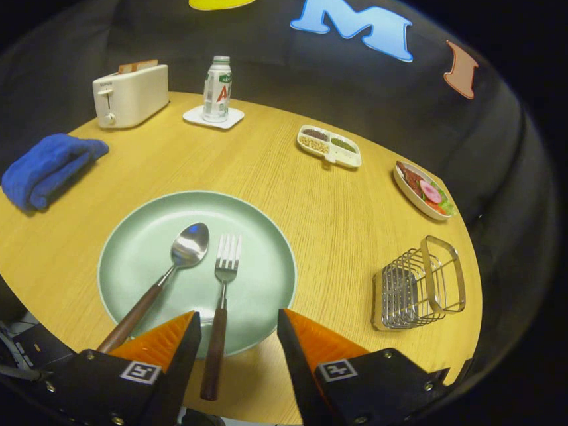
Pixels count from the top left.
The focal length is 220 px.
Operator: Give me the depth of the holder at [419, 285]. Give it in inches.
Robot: 10.7
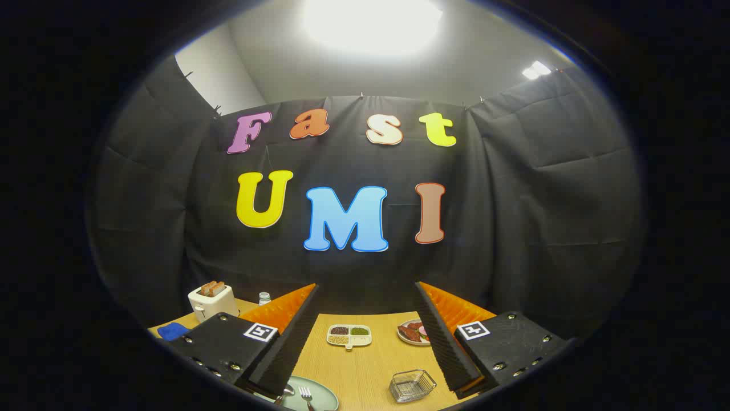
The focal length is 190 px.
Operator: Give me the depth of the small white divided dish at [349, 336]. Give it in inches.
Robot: 20.5
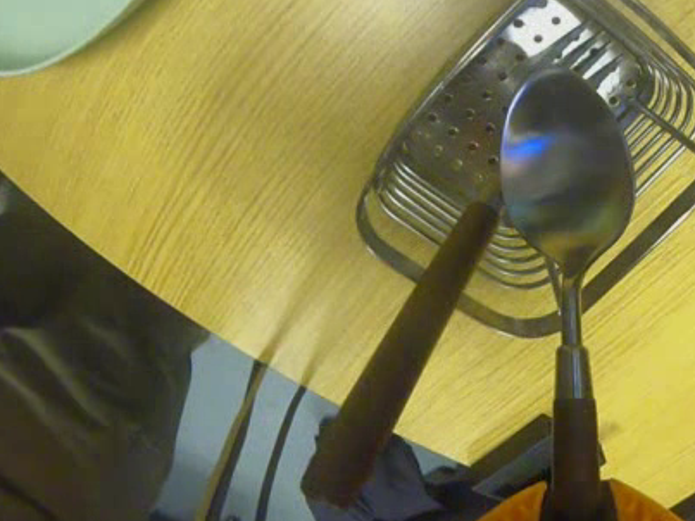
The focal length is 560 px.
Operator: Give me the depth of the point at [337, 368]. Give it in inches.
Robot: 12.7
